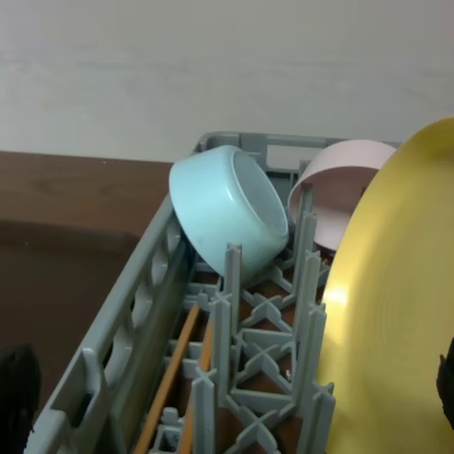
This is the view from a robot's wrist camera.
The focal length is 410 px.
the light blue bowl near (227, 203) distance from fingertips ... 21.2 cm
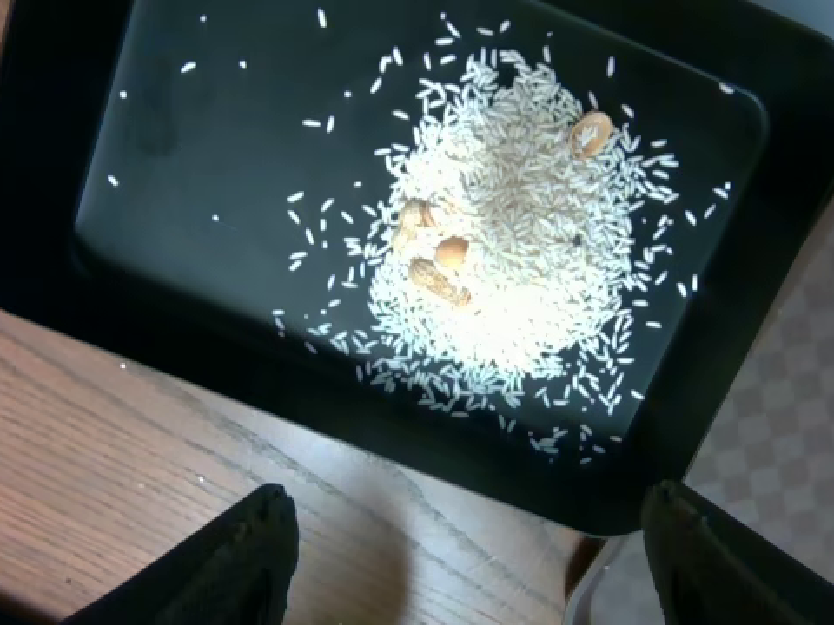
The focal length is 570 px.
the black tray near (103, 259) distance from fingertips ... 21.0 cm
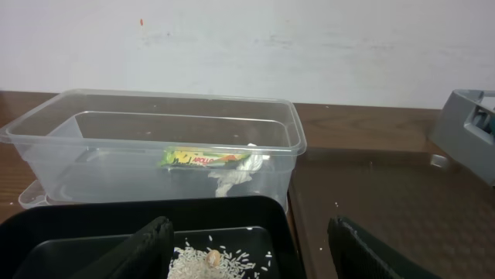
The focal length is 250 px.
the black tray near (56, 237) distance from fingertips ... 26.8 cm
